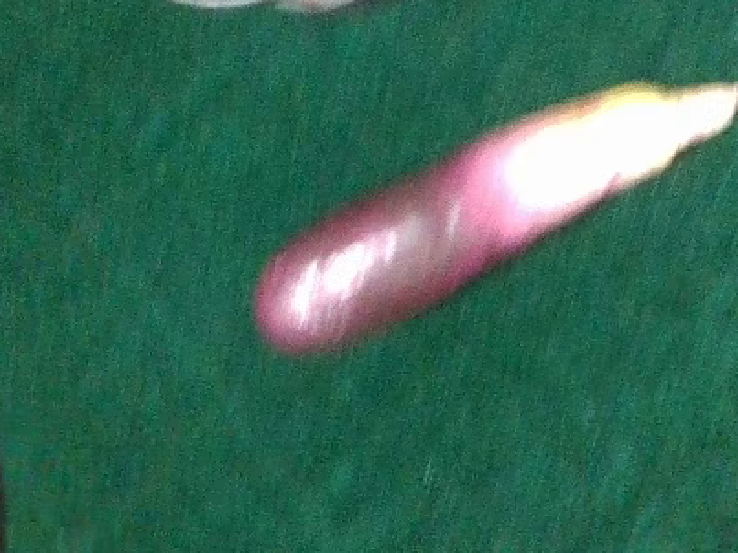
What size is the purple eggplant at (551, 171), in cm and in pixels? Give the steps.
Actual span ≈ 17.0 cm
Edge pixels: (258, 326), (716, 84)
Span in pixels = √((716 − 258)² + (326 − 84)²) = 518 px
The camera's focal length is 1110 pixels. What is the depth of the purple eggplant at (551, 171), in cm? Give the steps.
Distance = focal length × actual span ÷ span in pixels = 1110 × 17.0 ÷ 518 = 36.4 cm
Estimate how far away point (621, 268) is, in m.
0.38
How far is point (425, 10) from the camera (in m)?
0.39
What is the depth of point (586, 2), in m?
0.37
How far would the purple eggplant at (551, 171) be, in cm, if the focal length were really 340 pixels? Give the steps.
Distance = focal length × actual span ÷ span in pixels = 340 × 17.0 ÷ 518 = 11.2 cm
